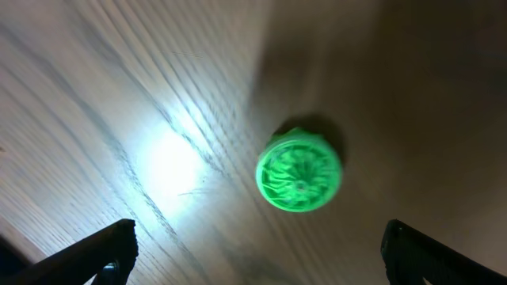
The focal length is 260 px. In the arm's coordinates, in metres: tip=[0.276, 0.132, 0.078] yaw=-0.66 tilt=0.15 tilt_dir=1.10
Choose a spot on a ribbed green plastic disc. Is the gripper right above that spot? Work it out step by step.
Ribbed green plastic disc: at (298, 175)
Going straight down, the gripper lands at: (257, 165)
Error right in the image ≈ 0.025 m
Error up in the image ≈ -0.006 m
Image right, in the arm's axes = (cos(yaw), sin(yaw)) = (cos(-0.66), sin(-0.66)) = (0.790, -0.613)
Image up, in the arm's axes = (-sin(yaw), cos(yaw)) = (0.613, 0.790)
Move = error right · image right + error up · image up = 0.025 · (0.790, -0.613) + (-0.006) · (0.613, 0.790) = (0.016, -0.020) m
New position = tip + move = (0.276, 0.132) + (0.016, -0.020) = (0.292, 0.112) m
Distance to move = √(0.016² + (-0.020)²) = 0.026 m
Lined up (within 0.02 m)? 0.026 ≥ 0.02, so no
